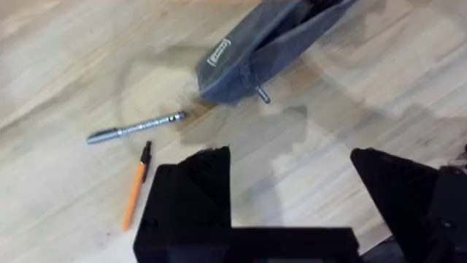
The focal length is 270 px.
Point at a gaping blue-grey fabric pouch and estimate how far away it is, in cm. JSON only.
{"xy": [284, 25], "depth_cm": 31.9}
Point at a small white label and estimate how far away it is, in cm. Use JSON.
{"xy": [226, 42], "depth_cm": 33.8}
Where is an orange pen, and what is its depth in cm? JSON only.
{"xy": [141, 172], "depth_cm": 39.2}
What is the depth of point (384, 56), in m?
0.413
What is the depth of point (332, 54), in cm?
40.3
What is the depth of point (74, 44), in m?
0.361
